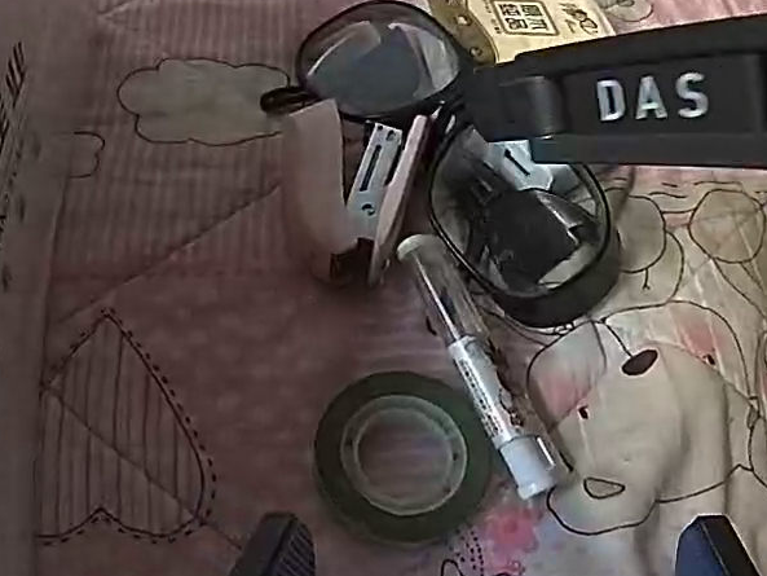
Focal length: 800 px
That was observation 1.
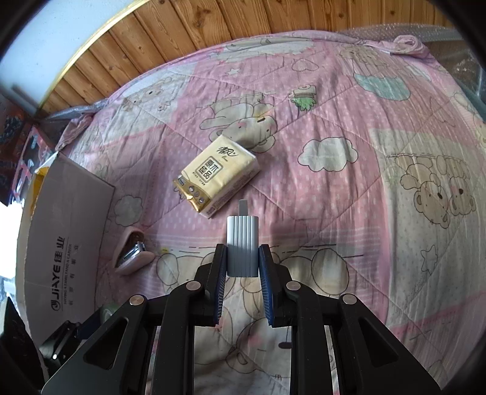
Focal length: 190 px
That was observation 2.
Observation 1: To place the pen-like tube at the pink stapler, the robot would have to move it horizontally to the left in the image.
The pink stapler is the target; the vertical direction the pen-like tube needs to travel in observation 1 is up.
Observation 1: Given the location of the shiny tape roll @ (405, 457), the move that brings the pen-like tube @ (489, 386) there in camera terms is 23 millimeters to the left, 19 millimeters down and 5 millimeters back.
